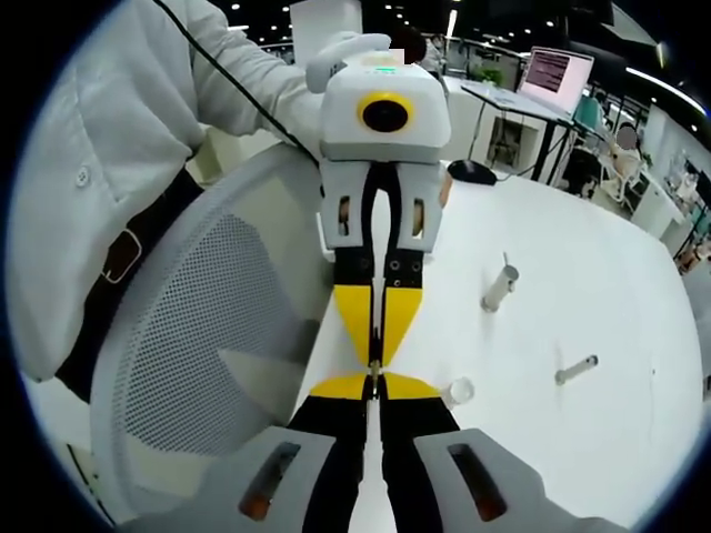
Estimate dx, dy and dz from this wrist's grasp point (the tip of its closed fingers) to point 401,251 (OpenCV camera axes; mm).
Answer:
(16, -73, 5)

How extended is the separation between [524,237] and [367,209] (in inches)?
12.40

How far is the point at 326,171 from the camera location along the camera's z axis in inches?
5.53

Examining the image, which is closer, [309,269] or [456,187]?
[309,269]

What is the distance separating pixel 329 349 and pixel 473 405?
0.159 meters

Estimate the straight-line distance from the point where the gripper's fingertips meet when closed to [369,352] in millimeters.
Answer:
17

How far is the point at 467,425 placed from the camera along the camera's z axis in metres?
0.174

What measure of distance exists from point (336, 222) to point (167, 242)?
15.0 centimetres

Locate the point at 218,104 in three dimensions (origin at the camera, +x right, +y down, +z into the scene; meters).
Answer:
(-0.181, -0.205, 0.191)

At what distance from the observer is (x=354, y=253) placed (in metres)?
0.132

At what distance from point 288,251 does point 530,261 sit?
0.338 metres

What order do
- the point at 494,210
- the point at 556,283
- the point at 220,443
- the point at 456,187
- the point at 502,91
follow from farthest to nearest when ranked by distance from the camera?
the point at 502,91
the point at 456,187
the point at 494,210
the point at 556,283
the point at 220,443

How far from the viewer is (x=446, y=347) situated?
22.8 cm

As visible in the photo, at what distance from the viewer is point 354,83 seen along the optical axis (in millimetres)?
85

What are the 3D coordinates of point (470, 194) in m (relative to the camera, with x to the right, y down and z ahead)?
(0.195, -0.143, 0.393)

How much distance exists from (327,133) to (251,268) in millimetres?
160

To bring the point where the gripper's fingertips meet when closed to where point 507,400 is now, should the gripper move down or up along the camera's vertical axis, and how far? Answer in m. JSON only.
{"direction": "down", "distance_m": 0.070}

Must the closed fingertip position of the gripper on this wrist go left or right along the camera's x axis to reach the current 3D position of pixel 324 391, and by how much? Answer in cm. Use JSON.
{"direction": "left", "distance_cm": 2.1}

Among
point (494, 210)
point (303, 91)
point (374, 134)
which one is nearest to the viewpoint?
point (374, 134)

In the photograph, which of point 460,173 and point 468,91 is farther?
point 468,91

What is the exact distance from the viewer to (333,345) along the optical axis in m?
0.235

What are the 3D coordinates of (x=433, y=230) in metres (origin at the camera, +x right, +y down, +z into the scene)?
(0.040, -0.024, 0.132)

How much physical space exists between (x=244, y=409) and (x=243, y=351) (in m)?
0.062

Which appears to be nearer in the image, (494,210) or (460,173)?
(494,210)

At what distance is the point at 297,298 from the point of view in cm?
27.5

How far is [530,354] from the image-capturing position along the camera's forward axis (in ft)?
0.688

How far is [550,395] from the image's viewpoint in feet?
0.572
